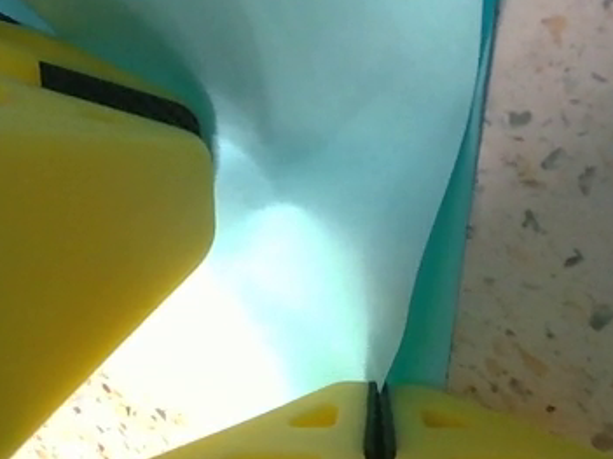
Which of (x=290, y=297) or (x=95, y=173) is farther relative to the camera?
(x=290, y=297)

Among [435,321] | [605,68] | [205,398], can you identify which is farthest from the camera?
[205,398]

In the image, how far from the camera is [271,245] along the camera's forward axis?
10.0 centimetres

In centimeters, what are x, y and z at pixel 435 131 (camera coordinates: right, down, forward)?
(1.5, -1.1, 7.5)

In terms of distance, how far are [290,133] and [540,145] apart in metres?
0.03

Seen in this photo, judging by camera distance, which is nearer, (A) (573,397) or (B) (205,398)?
(A) (573,397)

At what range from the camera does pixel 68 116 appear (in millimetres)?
67

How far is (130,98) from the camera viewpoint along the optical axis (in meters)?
0.09

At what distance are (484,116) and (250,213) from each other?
0.04 metres

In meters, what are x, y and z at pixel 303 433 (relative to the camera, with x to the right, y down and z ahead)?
(0.000, 0.022, 0.076)

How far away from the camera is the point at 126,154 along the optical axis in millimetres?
70

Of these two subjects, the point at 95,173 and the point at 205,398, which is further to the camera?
the point at 205,398

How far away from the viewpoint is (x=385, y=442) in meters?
0.08

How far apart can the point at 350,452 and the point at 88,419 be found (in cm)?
10.5

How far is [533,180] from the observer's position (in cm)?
7.1

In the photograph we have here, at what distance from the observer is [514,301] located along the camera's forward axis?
0.08 metres

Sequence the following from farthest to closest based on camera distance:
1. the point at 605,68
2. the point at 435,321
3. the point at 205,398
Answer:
the point at 205,398
the point at 435,321
the point at 605,68

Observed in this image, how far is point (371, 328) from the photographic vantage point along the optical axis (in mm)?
95

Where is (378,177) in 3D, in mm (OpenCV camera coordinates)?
(9, -6, 83)

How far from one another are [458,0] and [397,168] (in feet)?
0.07

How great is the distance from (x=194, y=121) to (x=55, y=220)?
1.42 inches

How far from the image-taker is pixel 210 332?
0.12 meters

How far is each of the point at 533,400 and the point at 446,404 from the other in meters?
0.01
